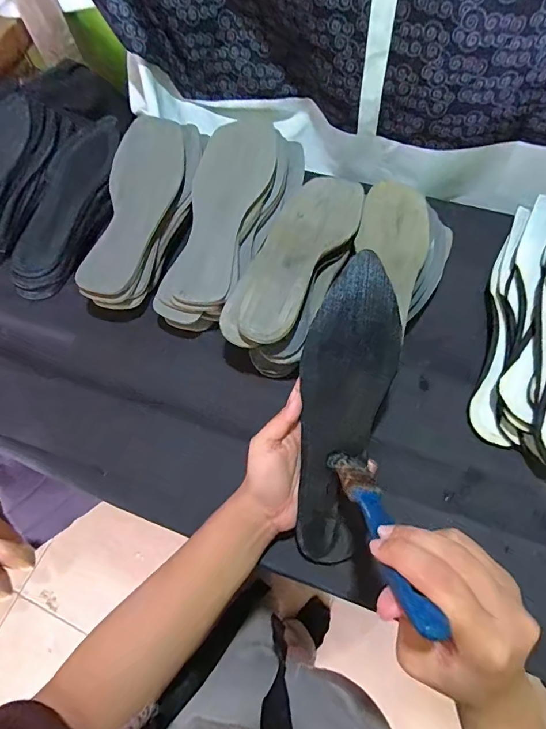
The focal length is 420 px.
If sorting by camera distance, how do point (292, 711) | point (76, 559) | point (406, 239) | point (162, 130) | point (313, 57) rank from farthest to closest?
1. point (76, 559)
2. point (313, 57)
3. point (162, 130)
4. point (406, 239)
5. point (292, 711)

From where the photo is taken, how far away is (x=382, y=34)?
53.2 cm

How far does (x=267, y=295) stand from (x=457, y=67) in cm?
41.4

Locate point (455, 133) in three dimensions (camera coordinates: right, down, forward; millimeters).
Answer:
(263, -333, 601)

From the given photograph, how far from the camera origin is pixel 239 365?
457 millimetres

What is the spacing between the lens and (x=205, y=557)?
0.338 m

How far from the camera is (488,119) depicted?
58.5cm

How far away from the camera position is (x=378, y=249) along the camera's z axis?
0.462m

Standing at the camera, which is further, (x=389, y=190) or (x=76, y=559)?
(x=76, y=559)

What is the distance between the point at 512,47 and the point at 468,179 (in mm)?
210

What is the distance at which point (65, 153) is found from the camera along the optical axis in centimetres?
55.4

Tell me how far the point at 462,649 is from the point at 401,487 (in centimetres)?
18.6

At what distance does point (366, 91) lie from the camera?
0.593 m

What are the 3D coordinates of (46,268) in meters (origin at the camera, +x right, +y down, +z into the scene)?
(-0.265, -0.113, 0.488)

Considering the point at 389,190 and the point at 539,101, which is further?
the point at 539,101

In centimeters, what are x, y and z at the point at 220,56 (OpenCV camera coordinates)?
(-8.3, -48.6, 65.6)

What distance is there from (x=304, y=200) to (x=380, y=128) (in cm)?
26.9

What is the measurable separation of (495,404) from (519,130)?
448mm

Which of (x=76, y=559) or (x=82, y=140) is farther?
(x=76, y=559)

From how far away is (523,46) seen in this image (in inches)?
19.79

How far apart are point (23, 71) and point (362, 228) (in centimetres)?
72.6

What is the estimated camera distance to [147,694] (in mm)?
318

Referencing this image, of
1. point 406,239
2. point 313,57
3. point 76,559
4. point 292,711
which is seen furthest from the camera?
point 76,559
